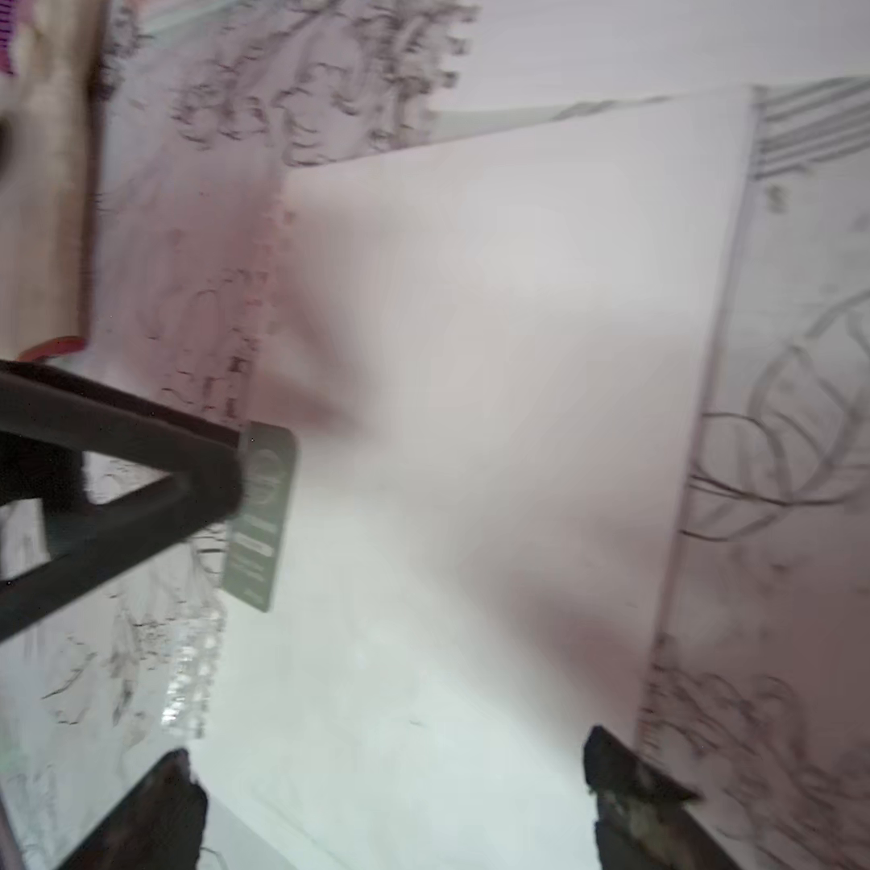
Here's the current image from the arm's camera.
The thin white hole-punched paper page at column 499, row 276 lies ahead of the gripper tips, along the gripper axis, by 3.9 inches.
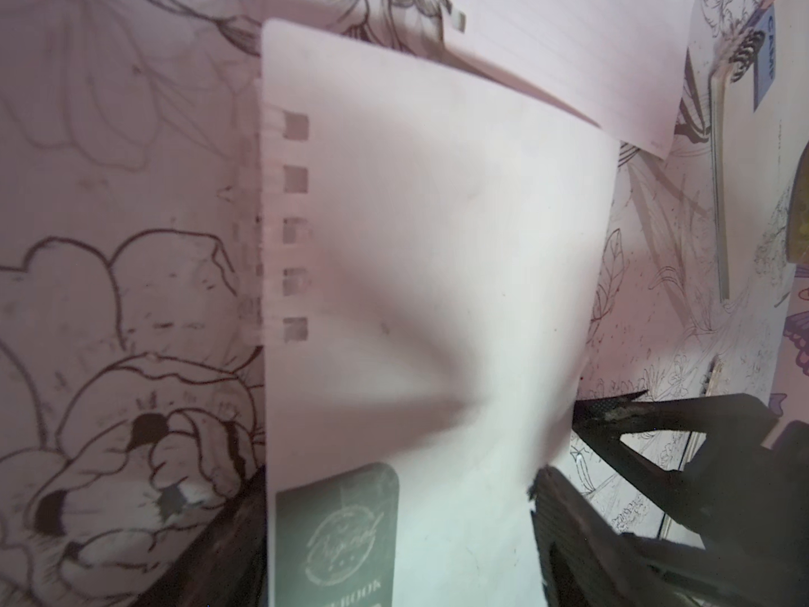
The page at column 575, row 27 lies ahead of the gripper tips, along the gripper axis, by 3.9 inches.
